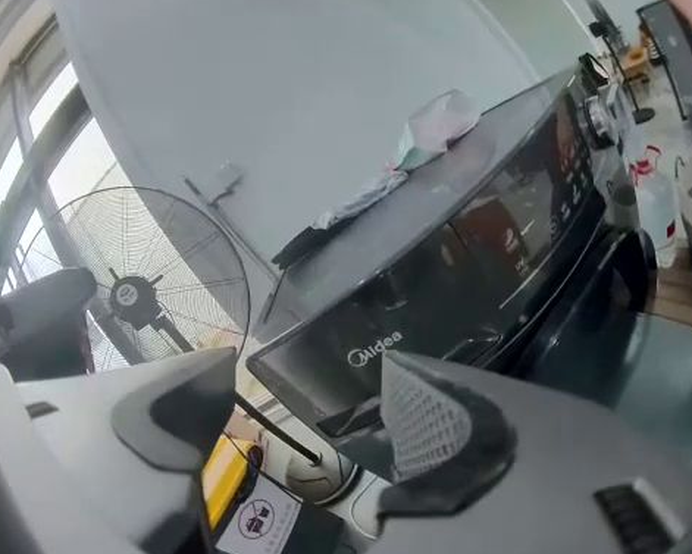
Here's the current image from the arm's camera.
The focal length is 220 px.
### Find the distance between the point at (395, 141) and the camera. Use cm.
85 centimeters.

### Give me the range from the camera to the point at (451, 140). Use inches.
13 inches.

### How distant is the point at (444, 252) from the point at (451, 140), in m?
0.31 meters.

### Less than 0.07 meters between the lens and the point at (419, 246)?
No.

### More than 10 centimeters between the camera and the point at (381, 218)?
Yes.

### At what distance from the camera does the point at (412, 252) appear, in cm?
16 centimeters.

